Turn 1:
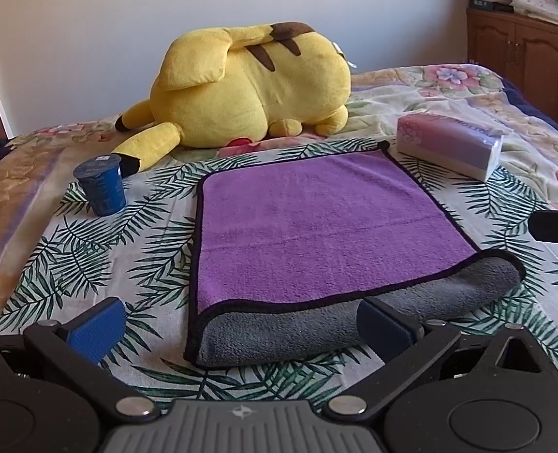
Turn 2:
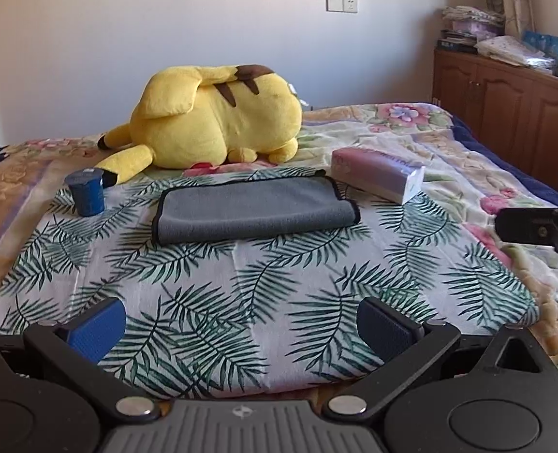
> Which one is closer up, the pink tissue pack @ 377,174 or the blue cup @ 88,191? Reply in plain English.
The nearer to the camera, of the pink tissue pack @ 377,174 and the blue cup @ 88,191, is the blue cup.
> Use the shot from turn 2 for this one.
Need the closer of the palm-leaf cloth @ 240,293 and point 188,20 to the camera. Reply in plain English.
Of point 188,20 and the palm-leaf cloth @ 240,293, the one nearer the lens is the palm-leaf cloth @ 240,293.
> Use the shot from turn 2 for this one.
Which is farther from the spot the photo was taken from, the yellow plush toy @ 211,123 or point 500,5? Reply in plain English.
Seen from the camera, of the yellow plush toy @ 211,123 and point 500,5 the further one is point 500,5.
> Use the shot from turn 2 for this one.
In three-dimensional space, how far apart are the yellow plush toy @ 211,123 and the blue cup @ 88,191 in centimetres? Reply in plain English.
The straight-line distance between the yellow plush toy @ 211,123 and the blue cup @ 88,191 is 30.7 cm.
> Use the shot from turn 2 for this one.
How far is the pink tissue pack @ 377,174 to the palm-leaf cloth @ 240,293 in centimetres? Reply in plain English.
The segment joining the pink tissue pack @ 377,174 and the palm-leaf cloth @ 240,293 has a length of 32.5 cm.
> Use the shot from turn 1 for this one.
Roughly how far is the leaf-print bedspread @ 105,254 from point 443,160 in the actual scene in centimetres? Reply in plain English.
The leaf-print bedspread @ 105,254 and point 443,160 are 45.7 cm apart.
